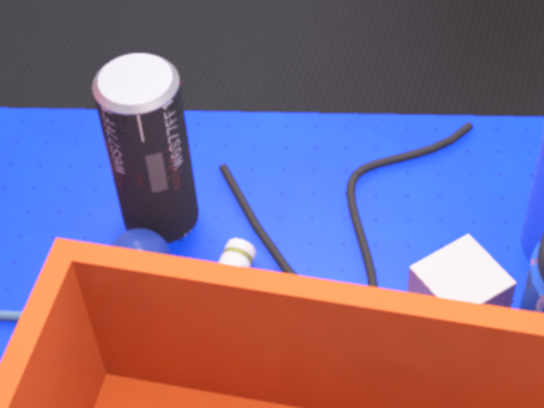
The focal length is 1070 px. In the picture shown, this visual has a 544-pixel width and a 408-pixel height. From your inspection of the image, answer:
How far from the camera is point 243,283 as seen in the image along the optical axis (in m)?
0.565

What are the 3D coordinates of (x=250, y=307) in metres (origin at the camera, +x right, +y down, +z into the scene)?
(-0.012, 0.056, 0.576)

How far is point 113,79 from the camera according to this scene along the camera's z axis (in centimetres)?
65.2

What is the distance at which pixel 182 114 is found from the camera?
668 millimetres

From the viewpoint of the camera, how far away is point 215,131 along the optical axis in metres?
0.807

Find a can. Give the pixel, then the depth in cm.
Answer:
[148,144], 65.8 cm

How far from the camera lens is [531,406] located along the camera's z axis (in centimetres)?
58.8

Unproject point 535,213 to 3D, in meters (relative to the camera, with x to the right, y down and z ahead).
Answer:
(0.170, 0.006, 0.684)

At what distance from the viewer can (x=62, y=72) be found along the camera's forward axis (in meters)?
2.011

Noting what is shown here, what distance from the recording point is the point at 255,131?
0.805 meters

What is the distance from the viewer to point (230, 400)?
25.70 inches
